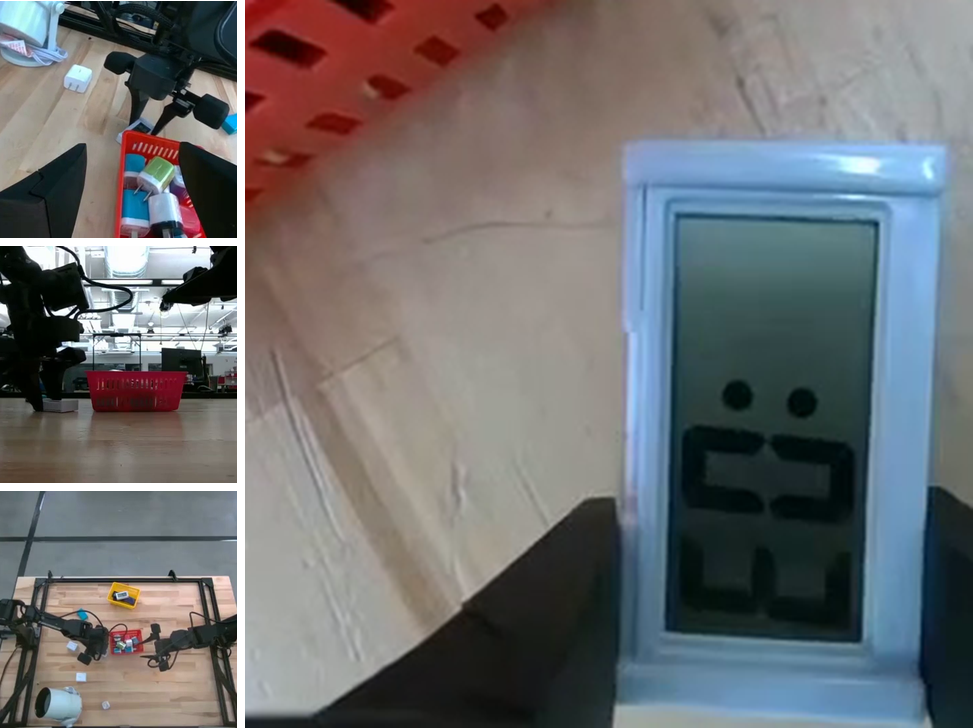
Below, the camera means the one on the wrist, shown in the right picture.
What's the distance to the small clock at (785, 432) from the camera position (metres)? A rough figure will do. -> Depth: 0.08 m.
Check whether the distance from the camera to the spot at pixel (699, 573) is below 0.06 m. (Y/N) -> N
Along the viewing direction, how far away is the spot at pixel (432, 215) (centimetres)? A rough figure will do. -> Depth: 15 cm.
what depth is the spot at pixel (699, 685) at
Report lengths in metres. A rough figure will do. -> About 0.09 m.
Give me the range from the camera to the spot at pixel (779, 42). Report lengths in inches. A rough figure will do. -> 5 in or so.
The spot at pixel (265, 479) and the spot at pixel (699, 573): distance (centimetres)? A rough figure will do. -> Around 10 cm.
